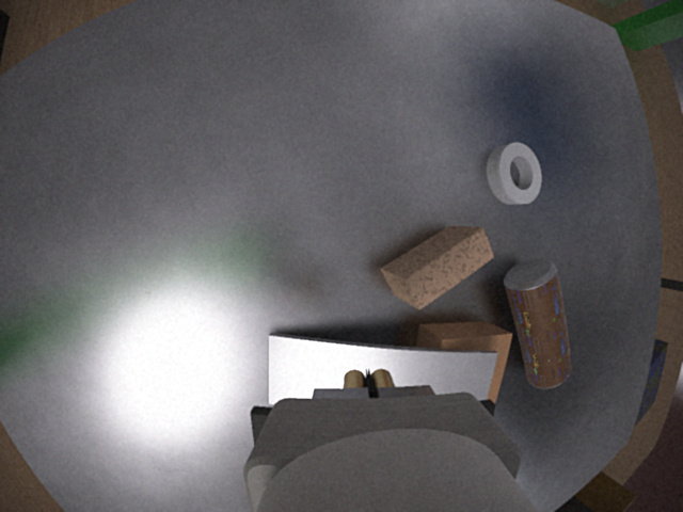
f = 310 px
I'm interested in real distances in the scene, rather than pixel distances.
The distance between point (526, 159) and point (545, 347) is 17.8 centimetres.
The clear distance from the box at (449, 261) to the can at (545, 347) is 5.0 centimetres.
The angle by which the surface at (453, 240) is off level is 89°.
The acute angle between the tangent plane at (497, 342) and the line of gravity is 90°.
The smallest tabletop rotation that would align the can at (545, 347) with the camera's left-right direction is 63°.
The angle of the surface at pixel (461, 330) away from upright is 0°.
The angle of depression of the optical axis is 76°.
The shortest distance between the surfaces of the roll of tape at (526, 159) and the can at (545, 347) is 5.4 centimetres.
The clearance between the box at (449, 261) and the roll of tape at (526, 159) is 5.9 centimetres.
